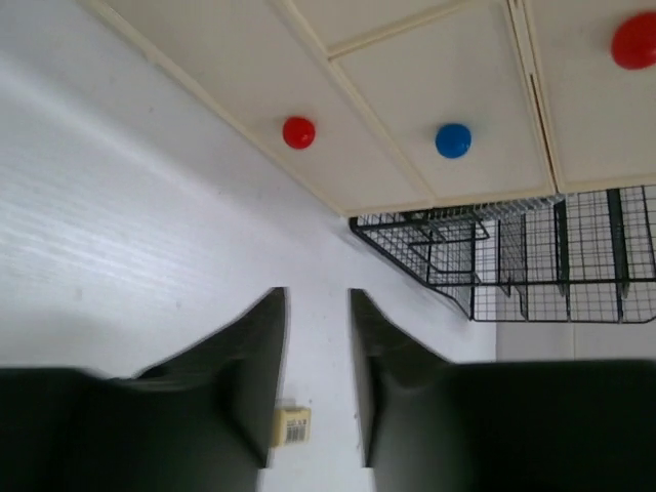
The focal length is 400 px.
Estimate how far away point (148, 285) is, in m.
0.191
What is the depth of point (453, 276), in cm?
58.4
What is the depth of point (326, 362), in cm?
31.2
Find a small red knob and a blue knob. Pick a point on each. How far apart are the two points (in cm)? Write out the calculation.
Small red knob: at (299, 130), depth ≈ 23.0 cm
Blue knob: at (454, 135), depth ≈ 21.4 cm
Offset across the image ≈ 8.4 cm
Depth offset = 23.0 - 21.4 = 1.6 cm
Total distance = √(offset across the image² + depth offset²) = √(8.4² + 1.6²) = 8.6 cm
